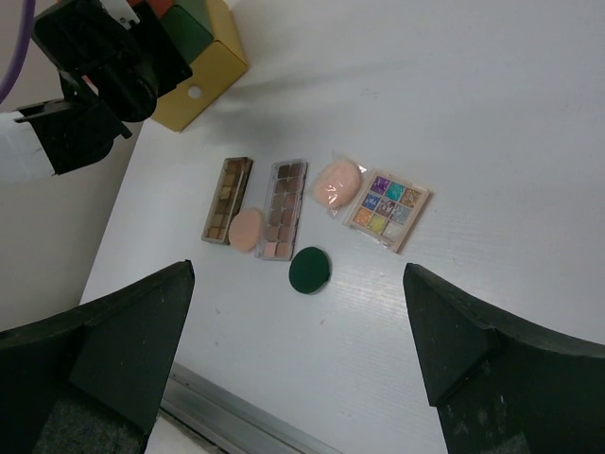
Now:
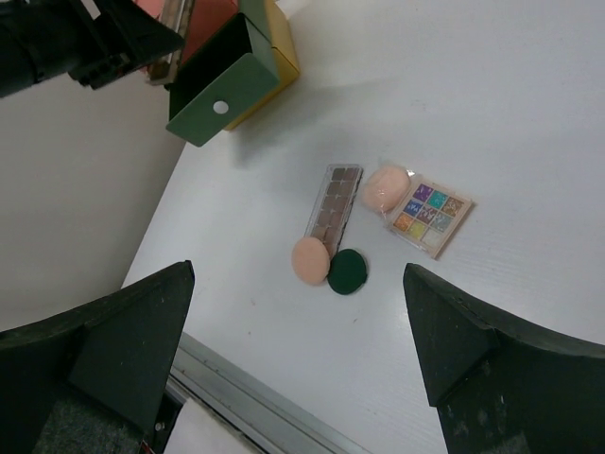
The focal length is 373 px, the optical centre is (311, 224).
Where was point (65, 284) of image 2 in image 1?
[16, 308]
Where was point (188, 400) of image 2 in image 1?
[159, 419]
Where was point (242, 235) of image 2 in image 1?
[201, 240]
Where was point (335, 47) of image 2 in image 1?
[281, 37]
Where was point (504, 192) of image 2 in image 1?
[459, 180]
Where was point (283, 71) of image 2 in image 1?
[229, 65]
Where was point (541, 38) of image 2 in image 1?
[484, 19]
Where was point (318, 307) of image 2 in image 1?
[284, 311]
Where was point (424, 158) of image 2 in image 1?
[379, 149]
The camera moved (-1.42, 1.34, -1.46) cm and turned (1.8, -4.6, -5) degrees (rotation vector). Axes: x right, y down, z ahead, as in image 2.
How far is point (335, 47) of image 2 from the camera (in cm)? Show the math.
Match in image 1: (281, 37)
Lens distortion: small
Corrected for the turn = (281, 37) rotated by (-1.8, 4.6, 5) degrees = (327, 51)
Parallax in x = 327 − 335 = -8 px, too small to triangulate
Depth ≈ 61.1 cm
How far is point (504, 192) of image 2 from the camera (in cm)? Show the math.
Match in image 1: (459, 180)
Lens distortion: small
Corrected for the turn = (459, 180) rotated by (-1.8, 4.6, 5) degrees = (497, 205)
Parallax in y = 205 − 192 = 13 px
Pixels from centre = 205 − 224 = -19 px
Depth = (focal length × move down − pixels from centre × move ahead) ÷ parallax = (373 × 1.34 − (-19) × (-1.46)) ÷ 13 = (499.82 − 27.74) ÷ 13 = 472.08 ÷ 13 = 36.3 cm
